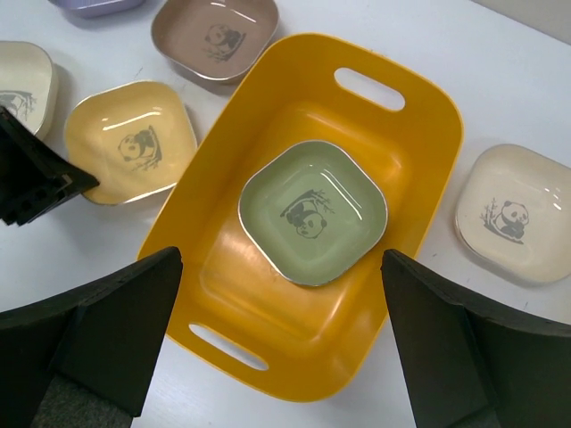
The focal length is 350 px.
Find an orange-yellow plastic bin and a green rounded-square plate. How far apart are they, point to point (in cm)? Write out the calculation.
Orange-yellow plastic bin: at (314, 334), depth ≈ 38.5 cm
Green rounded-square plate: at (314, 213), depth ≈ 40.5 cm
Difference in the image plane ≈ 13.4 cm
Depth difference = 40.5 - 38.5 = 2.0 cm
Distance = √(difference in the image plane² + depth difference²) = √(13.4² + 2.0²) = 13.5 cm
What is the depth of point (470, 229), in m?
0.414
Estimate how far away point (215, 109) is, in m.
0.445
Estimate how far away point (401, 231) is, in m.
0.357
